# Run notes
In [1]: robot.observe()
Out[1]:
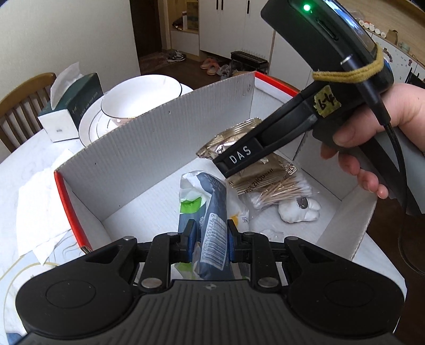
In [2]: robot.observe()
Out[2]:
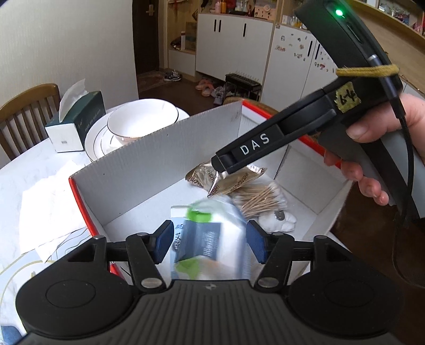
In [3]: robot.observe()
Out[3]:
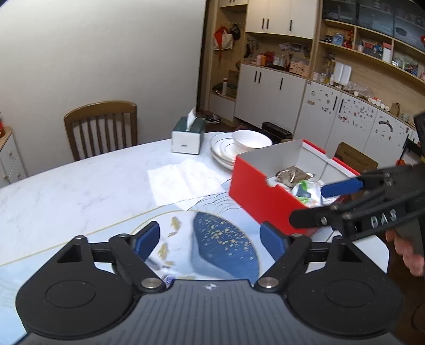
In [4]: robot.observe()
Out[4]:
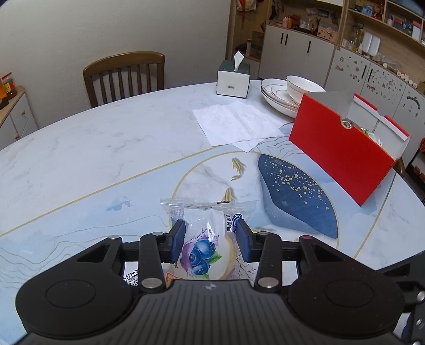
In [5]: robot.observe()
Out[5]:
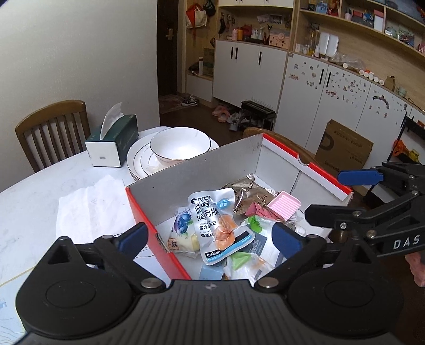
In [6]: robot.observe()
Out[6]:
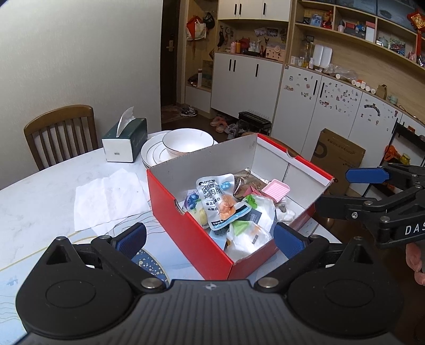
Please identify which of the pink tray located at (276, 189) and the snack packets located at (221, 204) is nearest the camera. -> The snack packets.
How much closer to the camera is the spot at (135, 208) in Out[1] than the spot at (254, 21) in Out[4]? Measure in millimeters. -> 1920 millimetres.
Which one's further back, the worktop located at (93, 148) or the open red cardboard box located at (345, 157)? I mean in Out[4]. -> The worktop.
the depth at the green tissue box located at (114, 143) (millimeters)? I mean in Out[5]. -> 397 millimetres.
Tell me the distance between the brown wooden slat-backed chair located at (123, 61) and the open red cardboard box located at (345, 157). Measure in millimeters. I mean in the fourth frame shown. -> 1073 millimetres.
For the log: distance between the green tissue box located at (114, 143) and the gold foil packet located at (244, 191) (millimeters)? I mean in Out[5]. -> 292 millimetres.
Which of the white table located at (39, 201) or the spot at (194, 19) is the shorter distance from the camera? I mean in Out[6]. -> The white table located at (39, 201).
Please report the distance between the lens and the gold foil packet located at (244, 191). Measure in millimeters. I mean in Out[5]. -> 334 millimetres.
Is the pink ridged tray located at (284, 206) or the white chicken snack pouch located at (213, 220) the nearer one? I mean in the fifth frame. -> The white chicken snack pouch.
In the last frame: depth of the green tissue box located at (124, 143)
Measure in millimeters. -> 470 millimetres.
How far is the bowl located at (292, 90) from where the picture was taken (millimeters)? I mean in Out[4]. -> 429 millimetres.
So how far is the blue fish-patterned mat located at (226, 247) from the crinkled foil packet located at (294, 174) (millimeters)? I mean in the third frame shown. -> 275 millimetres.
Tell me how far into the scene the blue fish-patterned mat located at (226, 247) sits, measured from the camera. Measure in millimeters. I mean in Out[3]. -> 353 millimetres.
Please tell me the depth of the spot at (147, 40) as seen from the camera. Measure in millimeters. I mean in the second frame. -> 2270 millimetres.
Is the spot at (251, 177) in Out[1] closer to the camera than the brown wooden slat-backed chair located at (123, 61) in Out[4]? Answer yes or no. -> Yes.
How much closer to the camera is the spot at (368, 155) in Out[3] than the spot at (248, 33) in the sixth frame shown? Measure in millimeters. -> 620 millimetres.
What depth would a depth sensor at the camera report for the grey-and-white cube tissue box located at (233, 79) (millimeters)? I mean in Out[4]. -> 484 millimetres.
